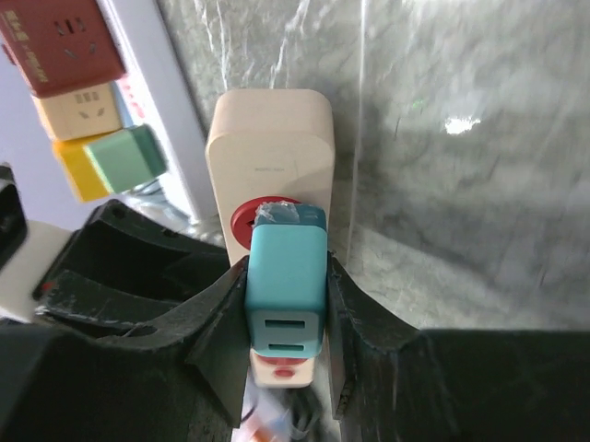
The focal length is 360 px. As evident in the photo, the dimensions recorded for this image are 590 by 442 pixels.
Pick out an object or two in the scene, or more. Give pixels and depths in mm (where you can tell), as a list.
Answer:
- red socket (252, 218)
- plug (286, 266): 120 mm

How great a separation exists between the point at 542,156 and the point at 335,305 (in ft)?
0.21

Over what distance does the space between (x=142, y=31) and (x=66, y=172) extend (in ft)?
0.55

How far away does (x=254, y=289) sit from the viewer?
0.12 m

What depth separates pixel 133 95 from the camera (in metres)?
0.27

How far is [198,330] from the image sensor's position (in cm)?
7.5

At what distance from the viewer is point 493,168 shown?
0.10 meters

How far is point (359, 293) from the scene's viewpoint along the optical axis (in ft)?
0.33

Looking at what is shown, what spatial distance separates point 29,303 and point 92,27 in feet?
0.57

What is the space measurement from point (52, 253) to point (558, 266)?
23.3 cm

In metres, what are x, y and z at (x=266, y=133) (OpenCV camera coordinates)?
(-0.012, -0.029, 0.120)

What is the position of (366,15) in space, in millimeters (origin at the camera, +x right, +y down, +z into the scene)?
(20, -64, 112)

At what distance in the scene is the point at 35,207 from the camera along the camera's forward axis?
27.25 inches

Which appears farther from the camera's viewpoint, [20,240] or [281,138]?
[20,240]

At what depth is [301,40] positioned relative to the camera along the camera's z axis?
14.1 cm

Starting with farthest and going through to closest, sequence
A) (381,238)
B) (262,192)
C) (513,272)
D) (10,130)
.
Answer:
(10,130), (381,238), (262,192), (513,272)

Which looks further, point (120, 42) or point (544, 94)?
point (120, 42)

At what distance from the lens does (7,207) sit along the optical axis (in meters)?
0.17
